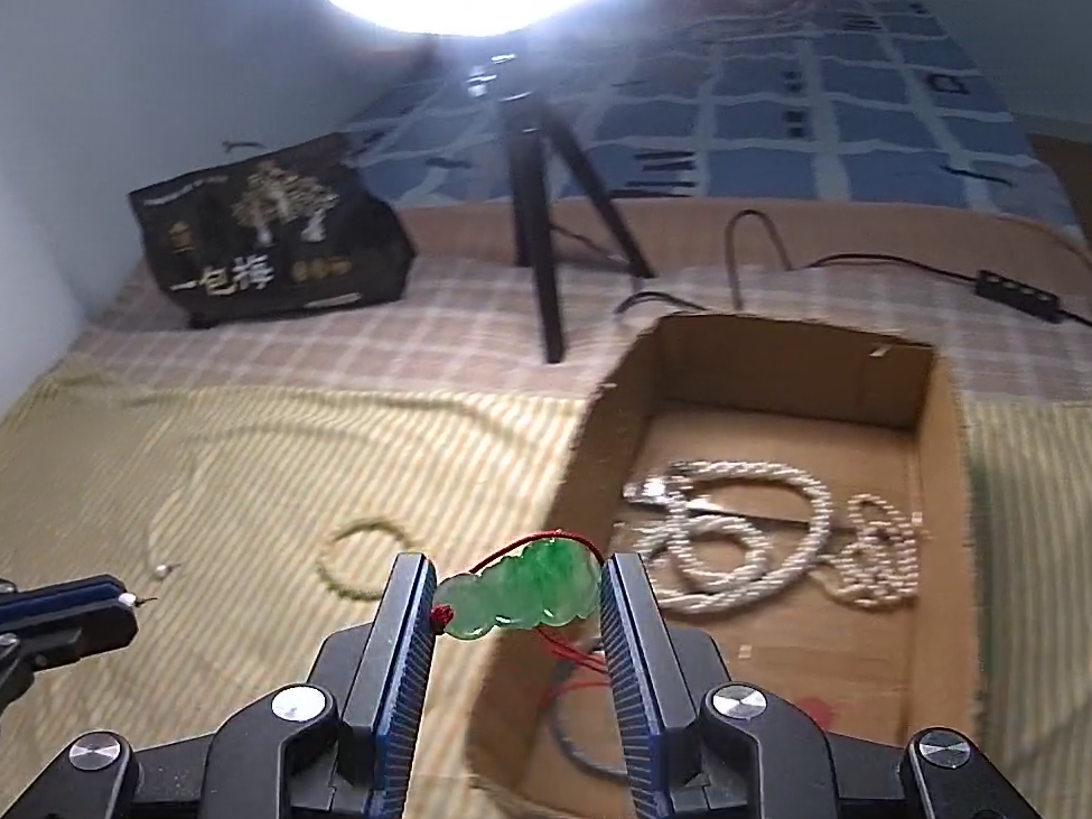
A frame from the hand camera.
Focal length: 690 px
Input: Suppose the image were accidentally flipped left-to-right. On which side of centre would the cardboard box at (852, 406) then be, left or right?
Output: Left
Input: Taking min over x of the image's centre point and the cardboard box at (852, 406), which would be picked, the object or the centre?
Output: The centre
